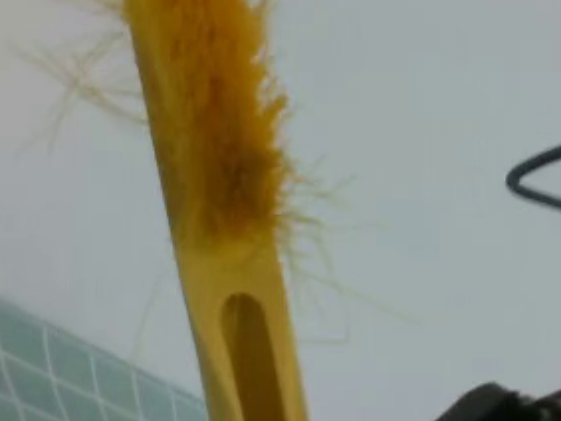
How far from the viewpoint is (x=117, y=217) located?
75.8 centimetres

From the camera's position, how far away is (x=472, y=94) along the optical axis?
765 millimetres

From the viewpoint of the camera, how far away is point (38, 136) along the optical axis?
702 millimetres

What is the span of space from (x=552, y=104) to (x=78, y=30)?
1.035 feet

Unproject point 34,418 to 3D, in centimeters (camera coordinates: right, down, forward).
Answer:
(-14.7, 12.5, 72.4)

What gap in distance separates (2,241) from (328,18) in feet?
0.79

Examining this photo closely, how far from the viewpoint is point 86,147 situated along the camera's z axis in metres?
0.72

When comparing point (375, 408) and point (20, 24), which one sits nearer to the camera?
point (20, 24)

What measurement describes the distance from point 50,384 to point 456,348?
1.127 feet

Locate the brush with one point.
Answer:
(207, 112)

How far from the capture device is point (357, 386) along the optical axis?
95.1 centimetres

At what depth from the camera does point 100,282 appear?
0.79m

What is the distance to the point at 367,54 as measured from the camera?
2.366ft

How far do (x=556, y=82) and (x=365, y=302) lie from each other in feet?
0.70

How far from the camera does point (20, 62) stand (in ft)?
2.20

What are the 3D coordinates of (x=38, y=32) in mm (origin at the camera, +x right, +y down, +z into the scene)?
(-131, -96, 663)
